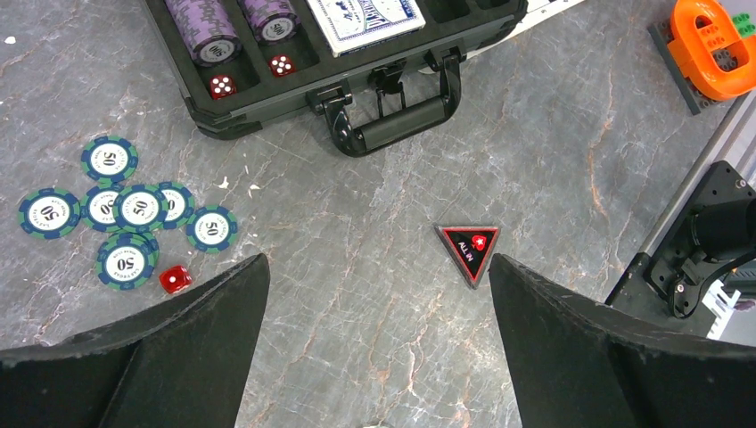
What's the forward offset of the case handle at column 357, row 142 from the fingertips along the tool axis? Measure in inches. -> 7.4
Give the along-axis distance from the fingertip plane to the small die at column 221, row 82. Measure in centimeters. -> 19.1
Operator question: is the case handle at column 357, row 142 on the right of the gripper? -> no
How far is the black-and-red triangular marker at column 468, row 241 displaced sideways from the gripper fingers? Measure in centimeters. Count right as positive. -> +8.4
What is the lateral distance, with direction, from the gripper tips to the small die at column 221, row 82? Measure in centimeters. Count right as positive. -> -12.4
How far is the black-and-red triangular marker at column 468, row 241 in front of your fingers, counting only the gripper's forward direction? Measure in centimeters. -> 13.5
